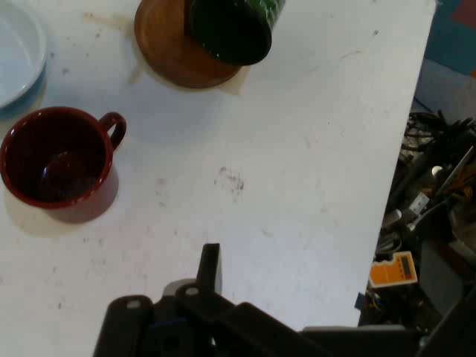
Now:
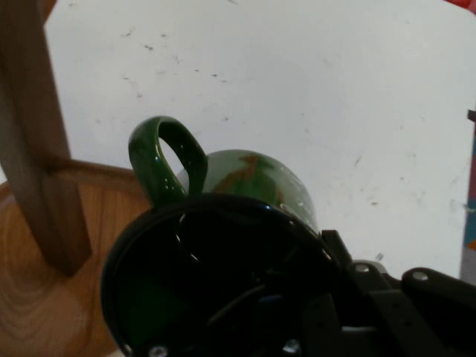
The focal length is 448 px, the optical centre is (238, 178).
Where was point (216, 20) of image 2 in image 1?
out of view
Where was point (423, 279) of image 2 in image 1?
on the gripper
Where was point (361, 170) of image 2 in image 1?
out of view
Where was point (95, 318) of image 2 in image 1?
[214, 63]
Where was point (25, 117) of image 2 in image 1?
out of view
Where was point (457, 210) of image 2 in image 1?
[430, 3]
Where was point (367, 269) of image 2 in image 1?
on the gripper
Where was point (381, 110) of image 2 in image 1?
out of view
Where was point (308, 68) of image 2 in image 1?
out of view
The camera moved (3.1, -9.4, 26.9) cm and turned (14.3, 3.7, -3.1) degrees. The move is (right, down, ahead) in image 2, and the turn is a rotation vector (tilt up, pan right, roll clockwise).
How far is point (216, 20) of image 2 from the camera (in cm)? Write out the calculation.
In image 1: out of view, so can't triangulate
Depth by eye ≈ 50.2 cm
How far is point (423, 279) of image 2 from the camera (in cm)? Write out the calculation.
In image 1: it moves with the camera, so can't triangulate
Depth by eye ≈ 13.4 cm
